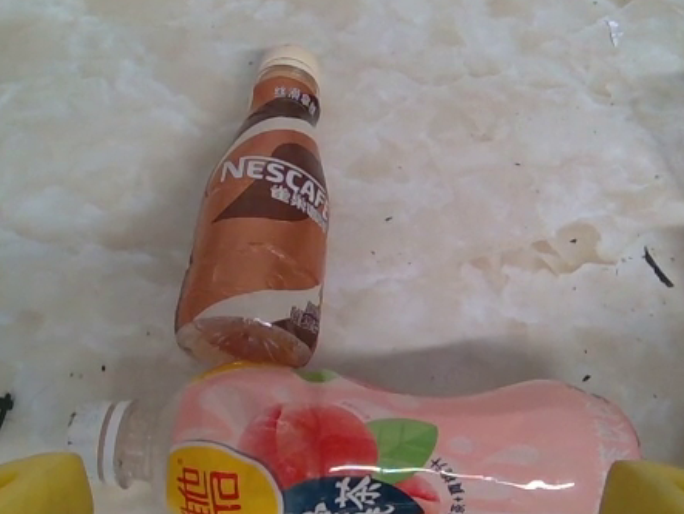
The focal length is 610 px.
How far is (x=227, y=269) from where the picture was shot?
0.23 metres

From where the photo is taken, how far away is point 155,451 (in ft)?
0.69

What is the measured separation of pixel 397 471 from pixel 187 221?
0.16 metres

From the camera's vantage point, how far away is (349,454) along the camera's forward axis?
20.1 centimetres

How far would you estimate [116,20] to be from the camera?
1.124 ft

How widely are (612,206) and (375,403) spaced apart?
0.653 ft

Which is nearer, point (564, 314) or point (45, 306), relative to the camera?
point (45, 306)

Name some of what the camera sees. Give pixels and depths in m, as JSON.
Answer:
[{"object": "pink peach-label bottle", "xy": [399, 470], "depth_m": 0.203}]

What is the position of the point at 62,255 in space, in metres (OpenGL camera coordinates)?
(-0.132, 0.001, -0.286)

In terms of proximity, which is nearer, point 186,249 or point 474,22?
point 186,249

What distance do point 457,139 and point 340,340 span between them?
134mm

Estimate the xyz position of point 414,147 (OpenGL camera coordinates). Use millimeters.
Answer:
(40, 60, -334)

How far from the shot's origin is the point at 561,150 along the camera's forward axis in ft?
1.13

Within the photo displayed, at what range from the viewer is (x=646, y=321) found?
1.015ft

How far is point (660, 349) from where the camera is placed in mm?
304

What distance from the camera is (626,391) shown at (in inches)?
11.56

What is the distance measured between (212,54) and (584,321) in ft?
0.81

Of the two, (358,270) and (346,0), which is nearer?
(358,270)
